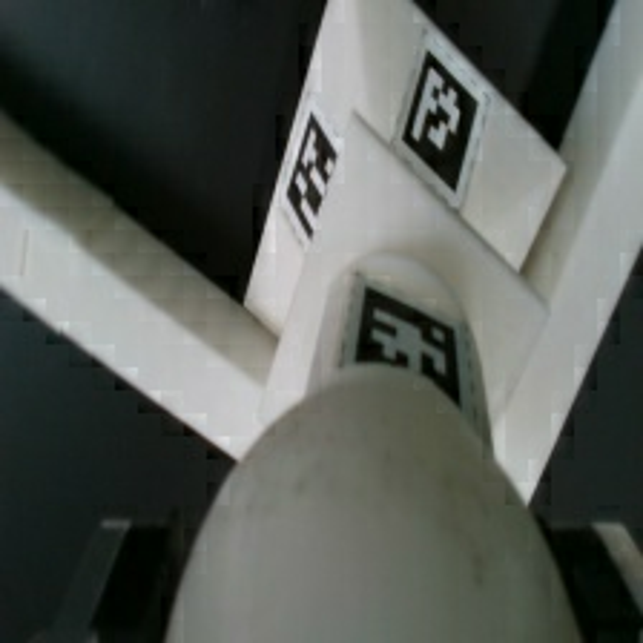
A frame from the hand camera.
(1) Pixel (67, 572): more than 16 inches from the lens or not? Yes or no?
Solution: No.
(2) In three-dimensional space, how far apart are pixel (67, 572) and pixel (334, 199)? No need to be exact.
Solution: 7 inches.
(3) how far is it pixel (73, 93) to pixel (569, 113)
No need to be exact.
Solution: 7 inches.
